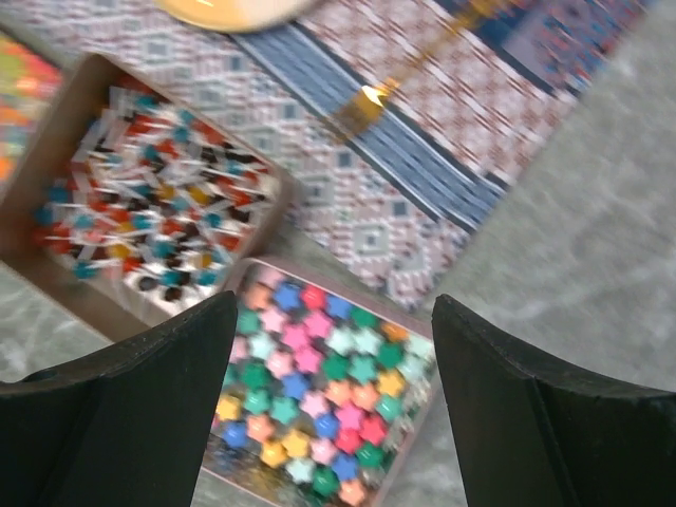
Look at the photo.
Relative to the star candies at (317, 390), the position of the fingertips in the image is higher.
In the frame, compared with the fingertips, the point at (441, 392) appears lower.
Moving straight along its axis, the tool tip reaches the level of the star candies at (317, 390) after 5.3 cm.
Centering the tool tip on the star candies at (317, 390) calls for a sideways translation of 1.9 cm to the left.
